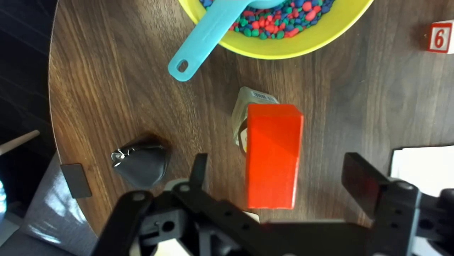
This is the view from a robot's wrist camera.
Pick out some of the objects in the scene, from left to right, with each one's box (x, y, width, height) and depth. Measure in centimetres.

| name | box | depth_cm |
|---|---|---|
| wooden stick | [0, 130, 40, 25] | 128.9 |
| black leather pouch | [111, 134, 60, 56] | 28.2 |
| light blue scoop | [168, 0, 116, 81] | 20.1 |
| yellow bowl | [179, 0, 194, 59] | 21.7 |
| colorful pebble | [199, 0, 135, 40] | 23.5 |
| clear plastic bottle | [232, 86, 47, 66] | 26.2 |
| red box | [246, 104, 58, 105] | 14.2 |
| white paper | [391, 146, 63, 110] | 34.5 |

